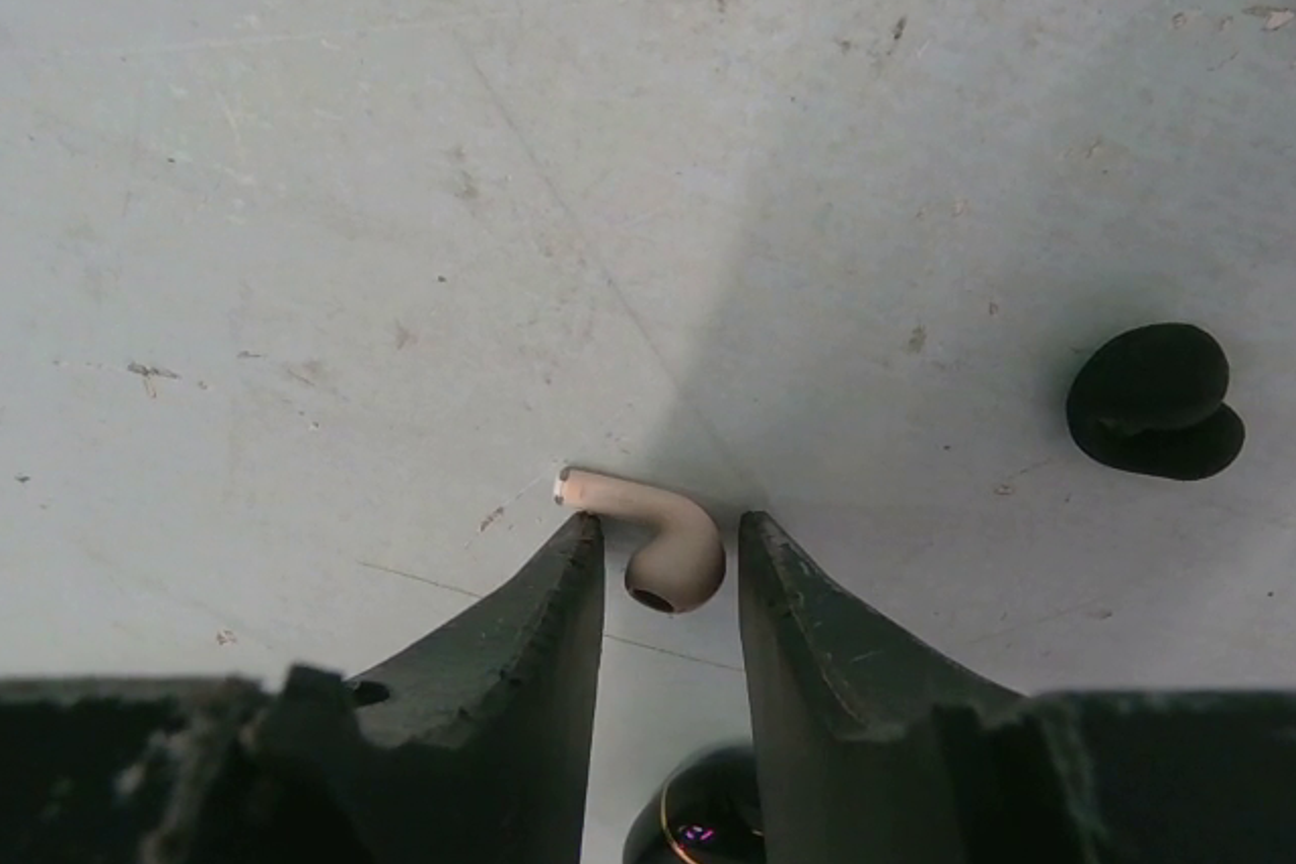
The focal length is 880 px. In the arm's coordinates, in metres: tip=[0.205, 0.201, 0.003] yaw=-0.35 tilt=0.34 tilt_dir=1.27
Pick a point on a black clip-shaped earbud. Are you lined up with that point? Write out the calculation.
Black clip-shaped earbud: at (1155, 426)
Where the gripper would land: (666, 527)
Offset right in the image ≈ 0.073 m
Offset up in the image ≈ 0.025 m
Image right, in the arm's axes = (cos(yaw), sin(yaw)) = (cos(-0.35), sin(-0.35)) = (0.939, -0.343)
Image up, in the arm's axes = (-sin(yaw), cos(yaw)) = (0.343, 0.939)
Move = offset right × image right + offset up × image up = 0.073 × (0.939, -0.343) + 0.025 × (0.343, 0.939) = (0.077, -0.002) m
Target = tip + move = (0.205, 0.201) + (0.077, -0.002) = (0.282, 0.199) m
Distance to move = √(0.077² + (-0.002)²) = 0.077 m
Lined up (within 0.02 m)? 0.077 ≥ 0.02, so no
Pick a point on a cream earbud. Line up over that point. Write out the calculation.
Cream earbud: at (672, 568)
Where the gripper would land: (666, 527)
Offset right in the image ≈ 0.001 m
Offset up in the image ≈ -0.004 m
Image right, in the arm's axes = (cos(yaw), sin(yaw)) = (cos(-0.35), sin(-0.35)) = (0.939, -0.343)
Image up, in the arm's axes = (-sin(yaw), cos(yaw)) = (0.343, 0.939)
Move = offset right × image right + offset up × image up = 0.001 × (0.939, -0.343) + (-0.004) × (0.343, 0.939) = (0.000, -0.004) m
Target = tip + move = (0.205, 0.201) + (0.000, -0.004) = (0.205, 0.197) m
Distance to move = √(0.000² + (-0.004)²) = 0.004 m
Lined up to begin with (within 0.02 m)? 0.004 < 0.02, so yes
